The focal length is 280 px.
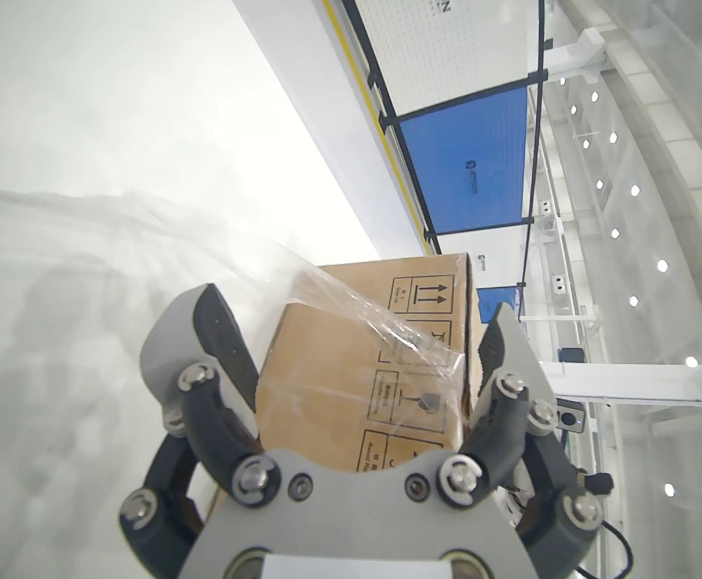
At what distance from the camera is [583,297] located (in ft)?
18.309

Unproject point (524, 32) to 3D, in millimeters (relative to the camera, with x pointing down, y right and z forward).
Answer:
(-1555, 1041, 1513)

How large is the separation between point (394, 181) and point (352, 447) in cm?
245.5

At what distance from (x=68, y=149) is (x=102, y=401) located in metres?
0.132

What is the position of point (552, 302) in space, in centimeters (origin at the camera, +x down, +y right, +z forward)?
(28.2, 432.7, 571.9)

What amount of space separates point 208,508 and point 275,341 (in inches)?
4.95

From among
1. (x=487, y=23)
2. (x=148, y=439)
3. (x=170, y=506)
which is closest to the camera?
(x=170, y=506)

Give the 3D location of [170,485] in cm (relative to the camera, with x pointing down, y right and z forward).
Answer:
(5.2, -4.8, 7.1)

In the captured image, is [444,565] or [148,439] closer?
[444,565]

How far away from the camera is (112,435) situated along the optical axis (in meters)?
0.147

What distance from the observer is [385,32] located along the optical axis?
1692mm

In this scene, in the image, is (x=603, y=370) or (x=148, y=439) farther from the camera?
(x=603, y=370)

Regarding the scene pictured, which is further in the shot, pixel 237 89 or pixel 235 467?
pixel 237 89

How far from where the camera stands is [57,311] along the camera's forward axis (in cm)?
13.2

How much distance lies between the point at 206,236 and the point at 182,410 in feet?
0.522

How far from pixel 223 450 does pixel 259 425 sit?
0.505 ft

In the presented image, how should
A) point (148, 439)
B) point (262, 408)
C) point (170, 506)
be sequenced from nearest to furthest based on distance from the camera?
point (170, 506) → point (148, 439) → point (262, 408)

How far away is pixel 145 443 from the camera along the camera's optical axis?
0.161 meters

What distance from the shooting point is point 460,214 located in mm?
2894

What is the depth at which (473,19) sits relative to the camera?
1.527 m

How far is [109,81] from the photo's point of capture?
0.491ft

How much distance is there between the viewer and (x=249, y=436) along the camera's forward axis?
0.075m

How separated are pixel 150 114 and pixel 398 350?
0.221m
